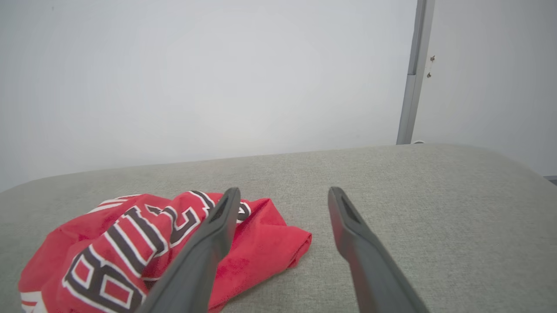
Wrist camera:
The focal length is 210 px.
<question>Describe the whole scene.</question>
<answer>A crumpled red cloth item with black-and-white lettering lies on the left side of a grey surface with a rounded corner. Two dark gripper fingers reach in from the bottom of the view. Behind the surface are a plain pale wall and a grey metal post.</answer>
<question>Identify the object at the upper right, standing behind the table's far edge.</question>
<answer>It is a grey metal post, tilted slightly in the view.</answer>
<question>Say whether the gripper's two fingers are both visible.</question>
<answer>Yes, both are visible.</answer>
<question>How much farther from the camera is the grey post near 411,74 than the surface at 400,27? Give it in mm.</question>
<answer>71</answer>
